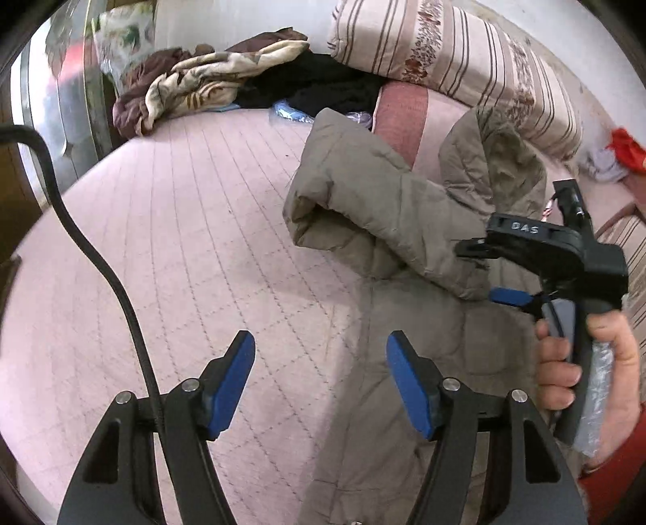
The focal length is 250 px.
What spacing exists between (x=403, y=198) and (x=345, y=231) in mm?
60

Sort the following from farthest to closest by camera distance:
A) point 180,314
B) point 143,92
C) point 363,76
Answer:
1. point 363,76
2. point 143,92
3. point 180,314

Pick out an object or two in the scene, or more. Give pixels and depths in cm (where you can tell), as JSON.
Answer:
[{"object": "large grey-green quilted puffer coat", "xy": [408, 259], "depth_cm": 20.8}, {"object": "pink pillow", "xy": [400, 117], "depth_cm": 45.8}, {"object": "black cable", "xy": [101, 263]}, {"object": "striped folded quilt", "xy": [464, 57]}, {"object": "pink quilted bed", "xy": [194, 250], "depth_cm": 23.0}]

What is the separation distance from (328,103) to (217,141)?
11.04 inches

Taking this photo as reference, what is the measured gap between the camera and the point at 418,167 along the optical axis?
1.631 feet

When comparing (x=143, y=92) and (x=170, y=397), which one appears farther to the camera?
(x=143, y=92)

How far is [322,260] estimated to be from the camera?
258 mm

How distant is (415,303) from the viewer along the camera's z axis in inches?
8.19

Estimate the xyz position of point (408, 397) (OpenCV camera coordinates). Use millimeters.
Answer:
(33, 48, 80)

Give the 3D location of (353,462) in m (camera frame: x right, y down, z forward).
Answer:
(0.020, 0.120, 0.120)

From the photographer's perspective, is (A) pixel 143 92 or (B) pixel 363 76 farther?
(B) pixel 363 76

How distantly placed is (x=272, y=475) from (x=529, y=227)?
0.257 metres

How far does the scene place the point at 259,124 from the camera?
44.9 centimetres

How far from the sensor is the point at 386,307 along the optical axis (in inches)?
7.98

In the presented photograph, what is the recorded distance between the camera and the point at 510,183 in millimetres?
404

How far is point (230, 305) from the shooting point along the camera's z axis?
202mm

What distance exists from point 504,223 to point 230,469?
268 millimetres

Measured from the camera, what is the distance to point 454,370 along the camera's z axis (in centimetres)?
17.4
